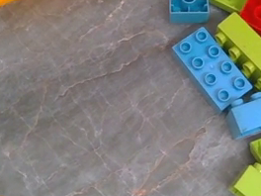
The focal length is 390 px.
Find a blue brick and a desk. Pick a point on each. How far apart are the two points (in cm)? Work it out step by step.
Blue brick: pixel (208, 68), depth: about 30.4 cm
Desk: pixel (65, 148), depth: about 29.9 cm
Offset across the image: about 12.6 cm
Depth offset = 30.4 - 29.9 = 0.5 cm
Total distance = sqrt(offset across the image^2 + depth offset^2) = sqrt(12.6^2 + 0.5^2) = 12.6 cm
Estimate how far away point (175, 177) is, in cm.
29.5
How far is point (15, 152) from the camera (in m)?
0.297
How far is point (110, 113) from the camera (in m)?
0.309
